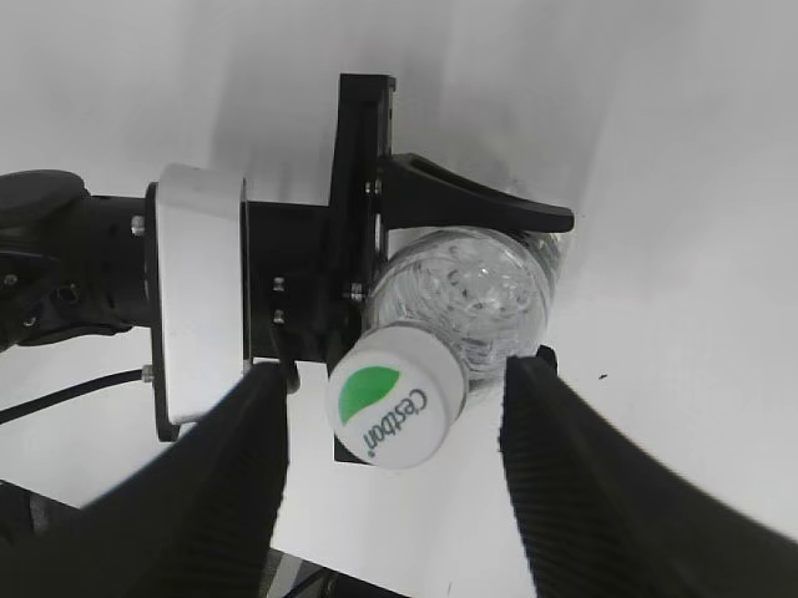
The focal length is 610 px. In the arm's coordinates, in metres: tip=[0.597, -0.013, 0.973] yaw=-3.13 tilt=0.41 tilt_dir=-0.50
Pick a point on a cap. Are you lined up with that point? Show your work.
Cap: pixel (395, 395)
Where the gripper would land: (423, 371)
Gap right in the image ~ -0.006 m
Gap up in the image ~ -0.006 m
Image right, in the arm's axes = (cos(yaw), sin(yaw)) = (cos(-3.13), sin(-3.13)) = (-1.000, -0.012)
Image up, in the arm's axes = (-sin(yaw), cos(yaw)) = (0.012, -1.000)
Move = gap right * image right + gap up * image up = -0.006 * (-1.000, -0.012) + (-0.006) * (0.012, -1.000) = (0.006, 0.006) m
Target = tip + move = (0.597, -0.013) + (0.006, 0.006) = (0.603, -0.007) m
Distance to move = sqrt(0.006**2 + 0.006**2) = 0.008 m
Lined up (within 0.02 m)? 0.008 < 0.02, so yes
